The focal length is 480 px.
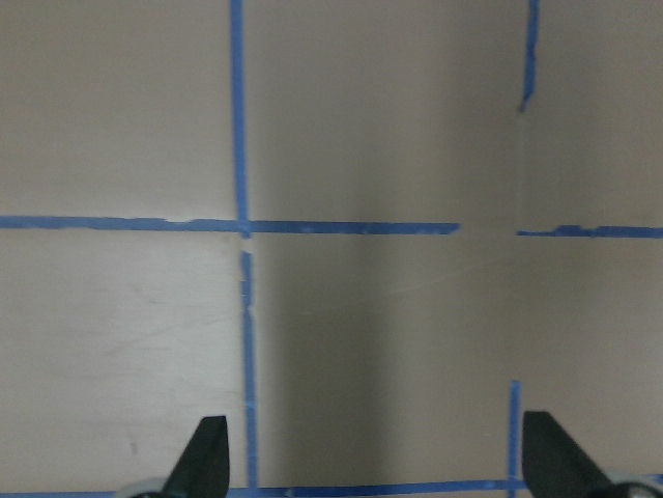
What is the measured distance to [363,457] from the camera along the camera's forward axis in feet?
1.488

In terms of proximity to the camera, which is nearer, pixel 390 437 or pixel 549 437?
pixel 549 437

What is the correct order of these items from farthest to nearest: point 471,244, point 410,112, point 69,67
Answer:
1. point 471,244
2. point 410,112
3. point 69,67

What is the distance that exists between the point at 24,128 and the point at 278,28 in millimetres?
208

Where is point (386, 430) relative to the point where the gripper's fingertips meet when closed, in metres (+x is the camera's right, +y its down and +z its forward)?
(0.037, 0.112, 0.294)

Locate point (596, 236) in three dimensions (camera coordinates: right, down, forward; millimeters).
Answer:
(250, -14, 459)

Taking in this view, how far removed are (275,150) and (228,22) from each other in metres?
0.104

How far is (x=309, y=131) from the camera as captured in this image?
400 mm

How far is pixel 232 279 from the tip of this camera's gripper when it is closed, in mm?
267

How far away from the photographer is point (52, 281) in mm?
380

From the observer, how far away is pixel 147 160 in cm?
38.0

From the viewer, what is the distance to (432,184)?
0.427 metres

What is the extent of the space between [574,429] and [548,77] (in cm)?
33.9

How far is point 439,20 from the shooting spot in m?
0.407

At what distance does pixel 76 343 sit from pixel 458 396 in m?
0.344

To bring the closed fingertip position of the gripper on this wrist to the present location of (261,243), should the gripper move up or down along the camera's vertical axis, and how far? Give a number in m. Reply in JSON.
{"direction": "up", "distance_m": 0.064}

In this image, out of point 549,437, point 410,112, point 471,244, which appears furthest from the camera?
point 471,244

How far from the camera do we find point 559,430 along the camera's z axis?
13.0 centimetres

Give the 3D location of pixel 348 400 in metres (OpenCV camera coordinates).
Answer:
(0.013, 0.138, 0.443)

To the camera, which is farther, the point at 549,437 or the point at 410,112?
the point at 410,112

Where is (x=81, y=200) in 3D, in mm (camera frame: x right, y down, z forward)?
(-198, -39, 375)

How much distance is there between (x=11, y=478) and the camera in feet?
1.305

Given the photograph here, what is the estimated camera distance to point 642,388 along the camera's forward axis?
0.480 meters

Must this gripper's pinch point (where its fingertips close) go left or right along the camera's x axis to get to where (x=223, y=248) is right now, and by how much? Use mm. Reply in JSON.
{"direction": "left", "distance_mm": 105}

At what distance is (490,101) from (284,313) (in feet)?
0.859

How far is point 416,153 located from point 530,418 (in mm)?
311

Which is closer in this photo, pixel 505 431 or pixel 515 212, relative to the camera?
pixel 515 212
